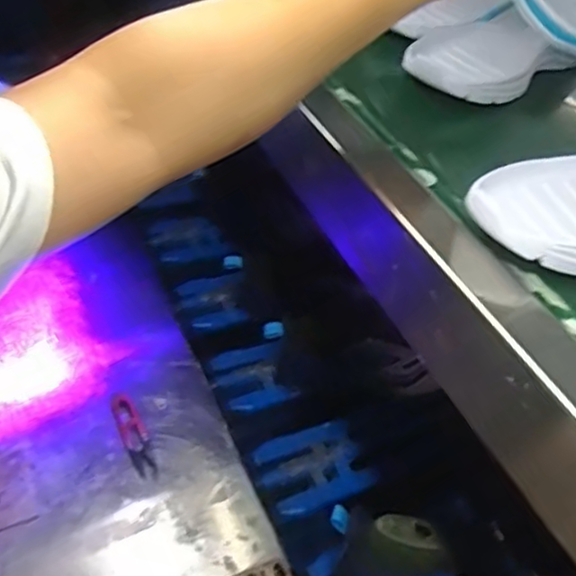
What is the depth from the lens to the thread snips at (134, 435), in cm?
70.1
